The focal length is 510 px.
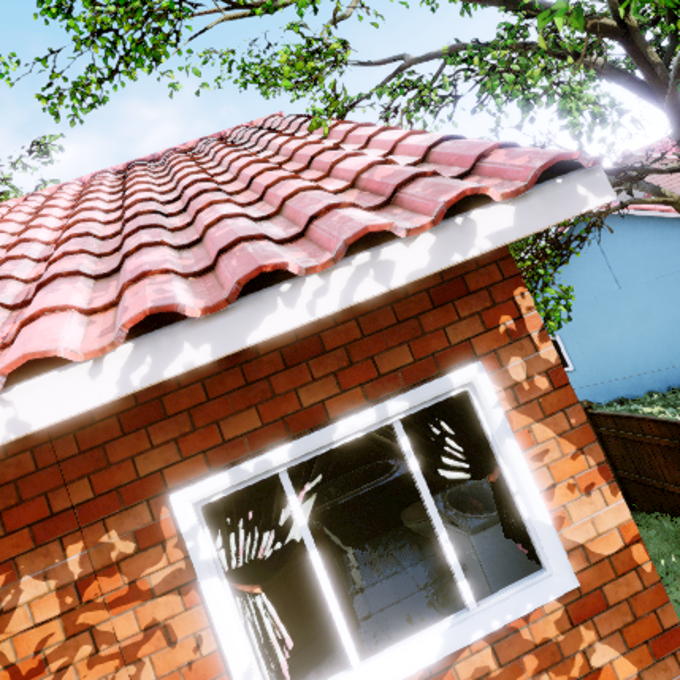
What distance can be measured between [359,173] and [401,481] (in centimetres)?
450

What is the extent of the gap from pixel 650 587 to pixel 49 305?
3845 millimetres

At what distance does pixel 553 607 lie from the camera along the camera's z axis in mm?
3324

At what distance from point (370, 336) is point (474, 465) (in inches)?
41.4

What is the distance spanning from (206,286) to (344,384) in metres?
1.05

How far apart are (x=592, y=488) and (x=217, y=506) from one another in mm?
2274

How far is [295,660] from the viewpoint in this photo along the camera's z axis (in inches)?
180

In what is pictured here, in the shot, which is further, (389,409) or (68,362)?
(389,409)

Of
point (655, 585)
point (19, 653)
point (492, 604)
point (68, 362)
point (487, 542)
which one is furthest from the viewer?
point (487, 542)

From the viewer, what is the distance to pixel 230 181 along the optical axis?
4.52 m

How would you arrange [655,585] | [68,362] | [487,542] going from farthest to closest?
1. [487,542]
2. [655,585]
3. [68,362]

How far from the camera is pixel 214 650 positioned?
2901mm

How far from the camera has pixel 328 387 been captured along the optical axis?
3096mm

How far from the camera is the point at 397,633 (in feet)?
15.6

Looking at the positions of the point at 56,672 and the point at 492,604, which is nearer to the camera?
the point at 56,672

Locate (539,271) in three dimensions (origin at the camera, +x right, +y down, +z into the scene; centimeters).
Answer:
(395, -143, 1064)

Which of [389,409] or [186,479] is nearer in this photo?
[186,479]

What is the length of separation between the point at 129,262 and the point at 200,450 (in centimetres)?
120

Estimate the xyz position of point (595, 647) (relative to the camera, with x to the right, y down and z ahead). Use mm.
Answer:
(1447, 1750, 3365)

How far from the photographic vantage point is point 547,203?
9.02 ft

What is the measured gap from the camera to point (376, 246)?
2577 millimetres

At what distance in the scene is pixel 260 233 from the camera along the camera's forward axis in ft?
9.06

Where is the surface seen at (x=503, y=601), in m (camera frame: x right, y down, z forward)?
(0.92, 1.49, 3.27)
